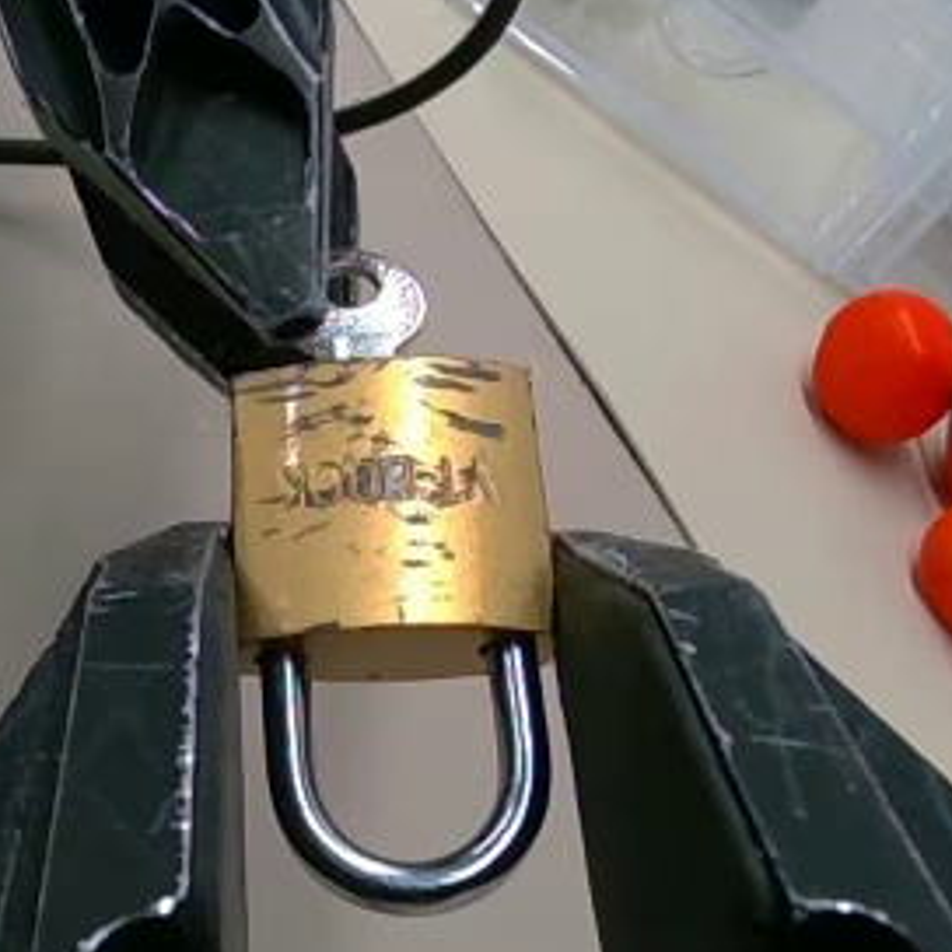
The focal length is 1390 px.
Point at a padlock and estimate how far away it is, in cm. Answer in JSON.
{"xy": [393, 547], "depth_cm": 10.4}
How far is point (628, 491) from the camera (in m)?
0.343
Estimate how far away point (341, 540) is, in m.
0.105
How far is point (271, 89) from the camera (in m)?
0.115
